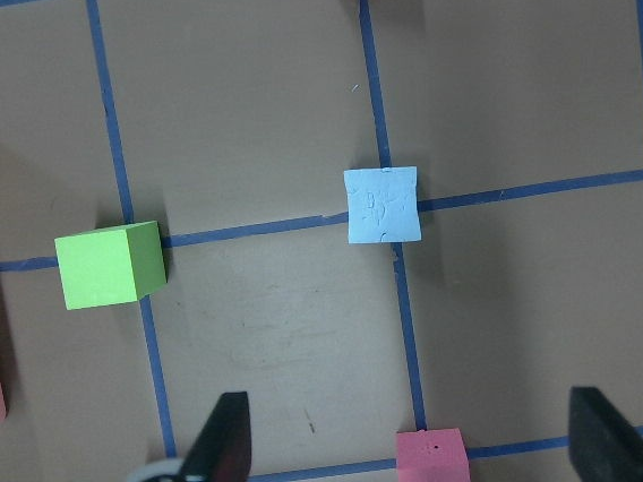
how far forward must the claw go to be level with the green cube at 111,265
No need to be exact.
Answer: 277 millimetres.
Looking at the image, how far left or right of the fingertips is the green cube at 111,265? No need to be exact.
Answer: 225 millimetres left.
